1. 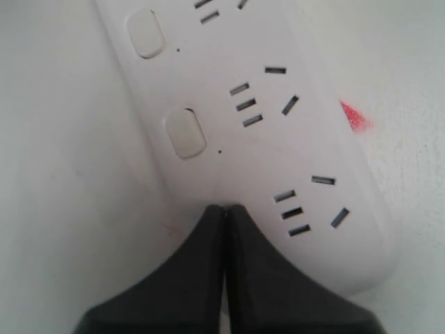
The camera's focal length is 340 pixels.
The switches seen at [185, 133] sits 0.137 meters from the camera.
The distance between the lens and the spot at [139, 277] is 0.153 meters.
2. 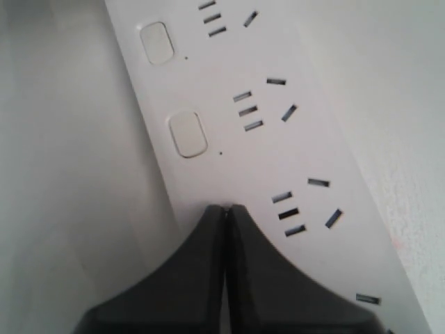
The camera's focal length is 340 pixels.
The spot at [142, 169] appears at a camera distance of 0.157 meters.
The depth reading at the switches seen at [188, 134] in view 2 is 0.137 meters.
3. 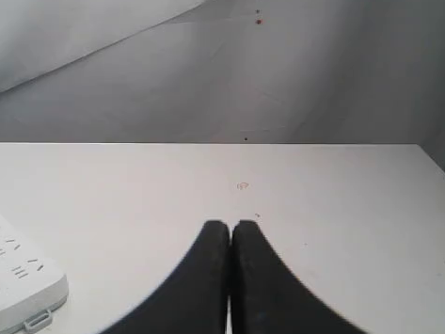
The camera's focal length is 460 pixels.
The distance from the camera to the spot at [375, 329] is 0.378 meters.
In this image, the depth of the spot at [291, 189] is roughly 0.572 meters.
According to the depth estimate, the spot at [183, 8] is 0.775 meters from the camera.
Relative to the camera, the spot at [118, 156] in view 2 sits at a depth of 0.159 meters.
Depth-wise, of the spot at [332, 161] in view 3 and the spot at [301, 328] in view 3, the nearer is the spot at [301, 328] in view 3.
